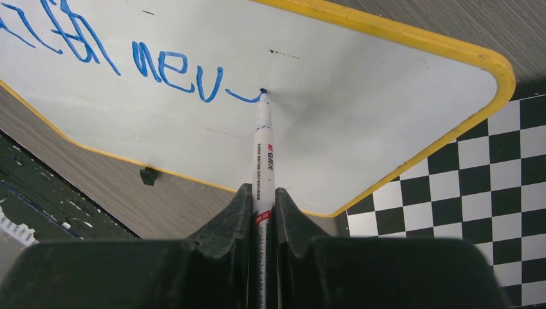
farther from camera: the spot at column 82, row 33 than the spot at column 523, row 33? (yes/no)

No.

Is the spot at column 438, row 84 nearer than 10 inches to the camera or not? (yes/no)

Yes.

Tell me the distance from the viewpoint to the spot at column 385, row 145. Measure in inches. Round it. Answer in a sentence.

It's about 7 inches away.

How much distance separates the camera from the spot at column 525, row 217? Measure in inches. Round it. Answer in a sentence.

That's 14 inches.

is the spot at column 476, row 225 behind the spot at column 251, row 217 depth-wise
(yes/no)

Yes.

